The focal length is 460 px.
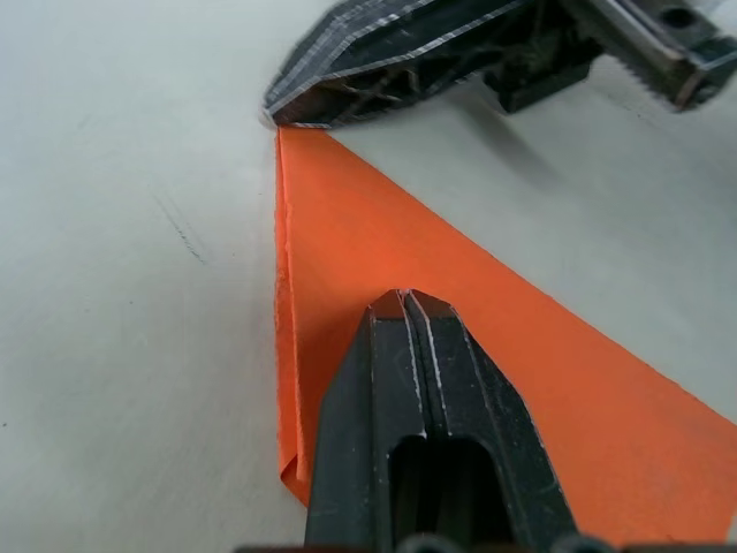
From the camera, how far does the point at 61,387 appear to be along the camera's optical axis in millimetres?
89

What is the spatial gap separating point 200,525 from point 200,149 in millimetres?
91

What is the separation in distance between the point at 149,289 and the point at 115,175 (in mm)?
35

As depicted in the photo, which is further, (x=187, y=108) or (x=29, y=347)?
(x=187, y=108)

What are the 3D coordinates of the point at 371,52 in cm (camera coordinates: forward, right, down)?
(10.9, 0.1, -5.4)

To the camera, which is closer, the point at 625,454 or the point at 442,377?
the point at 442,377

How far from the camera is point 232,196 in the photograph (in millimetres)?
116

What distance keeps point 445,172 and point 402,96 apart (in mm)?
25

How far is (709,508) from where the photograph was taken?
9.2 centimetres

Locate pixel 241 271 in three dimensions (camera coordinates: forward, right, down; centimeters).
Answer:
(10.6, -3.0, -0.1)

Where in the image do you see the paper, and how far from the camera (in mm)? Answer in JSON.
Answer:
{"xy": [380, 243], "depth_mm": 109}

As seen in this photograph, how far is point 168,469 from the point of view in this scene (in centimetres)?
8.4

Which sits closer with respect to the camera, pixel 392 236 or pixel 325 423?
pixel 325 423

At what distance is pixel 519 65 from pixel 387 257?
0.071m

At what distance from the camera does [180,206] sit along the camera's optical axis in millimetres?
112

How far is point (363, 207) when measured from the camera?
0.368 feet

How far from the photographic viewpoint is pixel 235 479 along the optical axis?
0.085 metres

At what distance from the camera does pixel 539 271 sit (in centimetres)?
12.3
